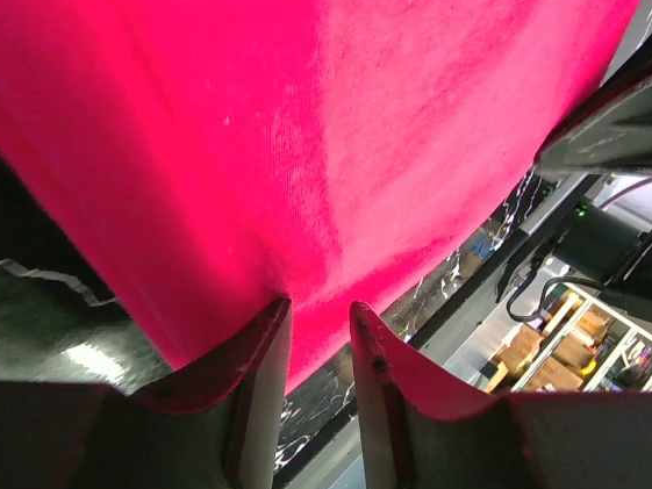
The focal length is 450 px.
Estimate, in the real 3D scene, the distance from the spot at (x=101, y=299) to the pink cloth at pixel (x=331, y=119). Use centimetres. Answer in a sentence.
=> The Euclidean distance from the spot at (x=101, y=299) to the pink cloth at pixel (x=331, y=119) measures 6.6 cm.
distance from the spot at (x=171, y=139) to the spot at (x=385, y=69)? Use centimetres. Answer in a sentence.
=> distance from the spot at (x=171, y=139) to the spot at (x=385, y=69) is roughly 5.7 cm
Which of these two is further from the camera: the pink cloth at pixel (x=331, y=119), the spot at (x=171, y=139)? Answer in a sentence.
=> Of the pink cloth at pixel (x=331, y=119) and the spot at (x=171, y=139), the more remote from the camera is the pink cloth at pixel (x=331, y=119).
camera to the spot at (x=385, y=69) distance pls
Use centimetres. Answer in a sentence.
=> The distance from the camera to the spot at (x=385, y=69) is 11.1 cm.
